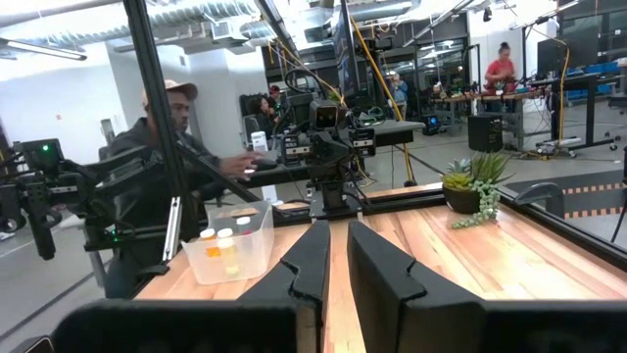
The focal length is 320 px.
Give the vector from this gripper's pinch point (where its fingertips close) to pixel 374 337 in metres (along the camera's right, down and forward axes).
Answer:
(0.005, 0.021, -0.031)

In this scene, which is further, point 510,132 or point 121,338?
point 510,132

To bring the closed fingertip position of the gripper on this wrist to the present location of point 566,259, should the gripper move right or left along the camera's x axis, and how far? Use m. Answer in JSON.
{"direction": "right", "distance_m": 0.363}

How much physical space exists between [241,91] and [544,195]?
4.895 metres

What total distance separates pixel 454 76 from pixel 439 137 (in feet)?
3.267

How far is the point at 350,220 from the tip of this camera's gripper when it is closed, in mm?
633

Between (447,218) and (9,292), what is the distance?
3316 millimetres

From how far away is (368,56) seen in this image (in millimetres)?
1336

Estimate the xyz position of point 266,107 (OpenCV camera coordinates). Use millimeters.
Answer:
(-661, -1036, 4616)

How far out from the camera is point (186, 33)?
4.738 metres

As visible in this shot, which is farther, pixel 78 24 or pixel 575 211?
pixel 78 24

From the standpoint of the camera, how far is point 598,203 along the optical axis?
239.3 cm

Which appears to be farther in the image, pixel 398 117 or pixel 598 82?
pixel 598 82

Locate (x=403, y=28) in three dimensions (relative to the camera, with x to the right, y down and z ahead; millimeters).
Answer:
(1429, -2342, 4918)

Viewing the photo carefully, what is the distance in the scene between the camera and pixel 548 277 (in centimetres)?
42.4

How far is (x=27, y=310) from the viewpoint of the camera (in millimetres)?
2144

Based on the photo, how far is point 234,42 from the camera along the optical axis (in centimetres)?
490.6

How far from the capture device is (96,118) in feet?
14.356

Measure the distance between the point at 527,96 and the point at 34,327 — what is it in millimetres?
5502

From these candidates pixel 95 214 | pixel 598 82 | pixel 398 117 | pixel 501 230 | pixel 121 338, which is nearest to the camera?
pixel 121 338

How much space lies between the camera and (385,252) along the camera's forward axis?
79 mm

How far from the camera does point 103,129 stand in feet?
14.512

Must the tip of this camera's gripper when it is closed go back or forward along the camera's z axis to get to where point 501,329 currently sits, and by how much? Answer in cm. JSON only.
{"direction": "back", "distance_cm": 7.4}

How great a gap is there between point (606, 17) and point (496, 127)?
1666mm

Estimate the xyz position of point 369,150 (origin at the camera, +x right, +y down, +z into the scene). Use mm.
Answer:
(114, -55, 625)

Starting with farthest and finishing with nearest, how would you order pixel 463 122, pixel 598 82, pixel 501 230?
pixel 463 122
pixel 598 82
pixel 501 230

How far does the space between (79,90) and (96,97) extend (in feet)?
0.663
